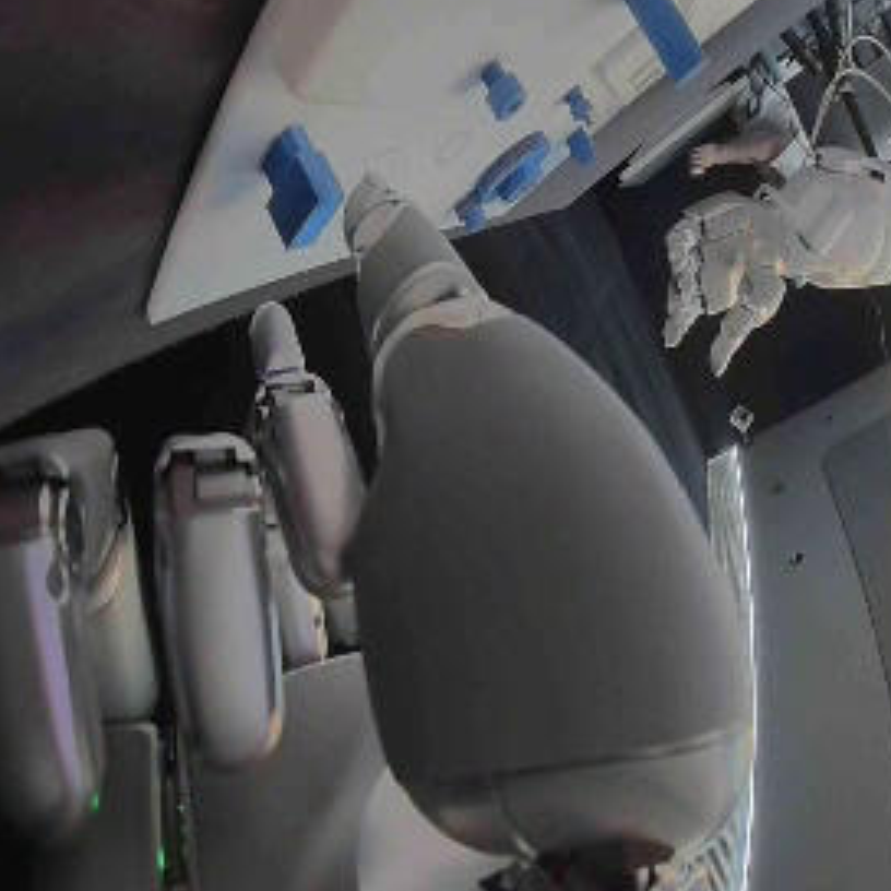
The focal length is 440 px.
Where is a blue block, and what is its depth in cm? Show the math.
Position in the image: (306, 194)
Opposite edges: (270, 200), (329, 171)
Apparent size = sqrt((329 - 270)^2 + (200 - 171)^2) = 66 px
Actual size: about 2.0 cm
Depth = focal length * actual size / apparent size = 440 * 2.0 / 66 = 13.3 cm
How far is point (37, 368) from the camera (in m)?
0.140
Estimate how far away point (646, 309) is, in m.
2.325
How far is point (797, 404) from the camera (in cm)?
211.6
